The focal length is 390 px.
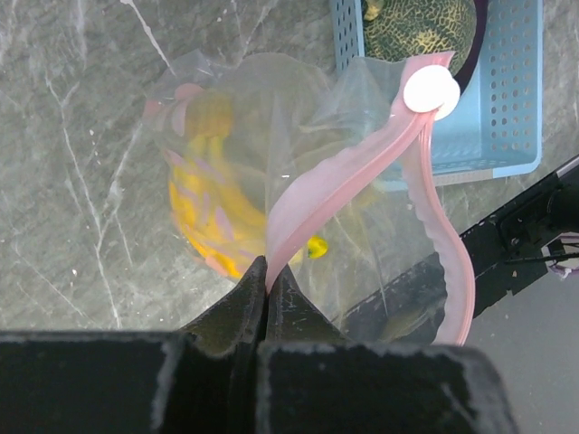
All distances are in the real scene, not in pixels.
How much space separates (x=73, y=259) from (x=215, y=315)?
0.37 m

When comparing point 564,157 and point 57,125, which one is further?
point 564,157

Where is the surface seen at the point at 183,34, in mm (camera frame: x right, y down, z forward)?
(-108, -186, 397)

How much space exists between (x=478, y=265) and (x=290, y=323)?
508mm

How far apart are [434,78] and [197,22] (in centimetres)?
34.5

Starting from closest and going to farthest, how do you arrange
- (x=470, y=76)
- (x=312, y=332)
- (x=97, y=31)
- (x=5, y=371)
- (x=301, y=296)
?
1. (x=5, y=371)
2. (x=312, y=332)
3. (x=301, y=296)
4. (x=97, y=31)
5. (x=470, y=76)

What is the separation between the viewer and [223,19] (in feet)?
1.33

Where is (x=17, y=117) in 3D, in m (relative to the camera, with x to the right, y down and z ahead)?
(-0.260, -0.095, 0.370)

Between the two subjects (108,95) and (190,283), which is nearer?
(108,95)

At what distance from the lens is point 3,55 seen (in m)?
0.36

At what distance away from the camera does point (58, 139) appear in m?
0.38

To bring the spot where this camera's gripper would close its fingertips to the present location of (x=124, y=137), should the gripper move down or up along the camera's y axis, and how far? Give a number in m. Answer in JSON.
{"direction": "up", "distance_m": 0.099}

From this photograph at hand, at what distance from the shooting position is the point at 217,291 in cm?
44.2

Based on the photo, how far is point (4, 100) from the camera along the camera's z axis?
1.197 feet

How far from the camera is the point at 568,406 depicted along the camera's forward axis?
61.0 cm

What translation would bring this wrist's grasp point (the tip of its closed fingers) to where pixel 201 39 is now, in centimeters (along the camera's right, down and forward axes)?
(-8.5, -20.2, 25.3)

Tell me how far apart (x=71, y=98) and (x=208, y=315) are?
37.5cm

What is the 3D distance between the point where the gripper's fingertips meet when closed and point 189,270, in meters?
0.30

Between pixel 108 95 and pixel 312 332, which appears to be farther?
pixel 108 95

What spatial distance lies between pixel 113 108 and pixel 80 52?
0.06 m

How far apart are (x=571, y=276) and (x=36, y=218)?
2.294 feet

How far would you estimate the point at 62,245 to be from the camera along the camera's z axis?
15.53 inches

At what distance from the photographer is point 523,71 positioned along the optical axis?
42.8 cm

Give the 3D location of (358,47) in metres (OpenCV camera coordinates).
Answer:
(0.064, -0.156, 0.359)

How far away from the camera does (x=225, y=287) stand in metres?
0.44

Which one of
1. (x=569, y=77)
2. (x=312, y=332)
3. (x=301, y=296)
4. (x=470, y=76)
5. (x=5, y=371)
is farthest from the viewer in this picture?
(x=569, y=77)

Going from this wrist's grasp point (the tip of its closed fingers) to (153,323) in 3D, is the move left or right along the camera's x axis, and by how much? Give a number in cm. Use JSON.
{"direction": "left", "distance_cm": 14.4}
